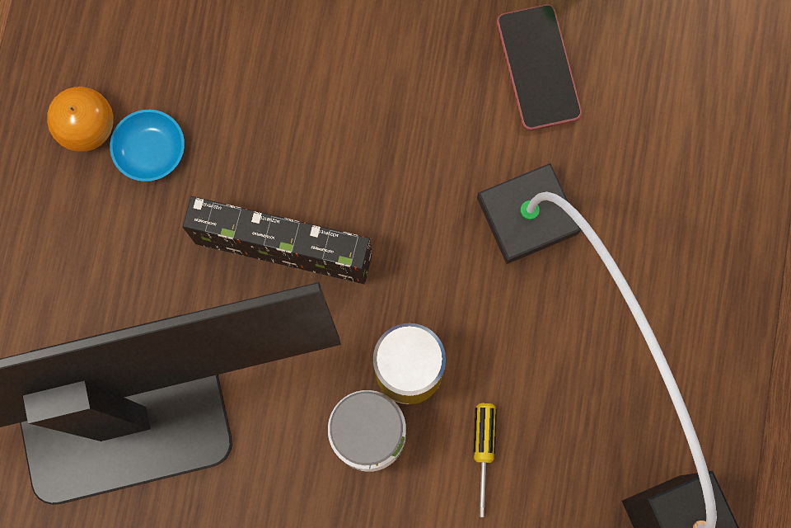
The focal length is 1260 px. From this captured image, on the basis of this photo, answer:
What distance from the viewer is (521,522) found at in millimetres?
1357

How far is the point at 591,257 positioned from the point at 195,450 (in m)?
0.484

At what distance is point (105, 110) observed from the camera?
1399 millimetres

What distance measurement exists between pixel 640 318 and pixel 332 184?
47.6cm

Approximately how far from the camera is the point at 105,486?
1.358m

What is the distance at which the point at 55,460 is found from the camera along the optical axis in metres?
1.364

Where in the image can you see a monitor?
(156, 418)

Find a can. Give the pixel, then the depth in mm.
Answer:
(409, 363), 1281 mm

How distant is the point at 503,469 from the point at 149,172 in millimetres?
516

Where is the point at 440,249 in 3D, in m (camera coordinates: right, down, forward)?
(0.050, -0.016, 1.416)

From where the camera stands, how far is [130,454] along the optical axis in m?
1.364

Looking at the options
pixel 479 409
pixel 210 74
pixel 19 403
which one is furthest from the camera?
pixel 210 74

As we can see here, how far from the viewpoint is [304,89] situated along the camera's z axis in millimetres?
1454

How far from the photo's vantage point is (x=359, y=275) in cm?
135.9

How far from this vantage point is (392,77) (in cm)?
145.6

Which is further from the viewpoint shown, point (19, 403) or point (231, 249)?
point (231, 249)

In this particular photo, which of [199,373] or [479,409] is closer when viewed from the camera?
[199,373]

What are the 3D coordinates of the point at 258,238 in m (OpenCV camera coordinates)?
(-0.144, -0.027, 1.329)

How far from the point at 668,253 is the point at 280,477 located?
19.51 inches
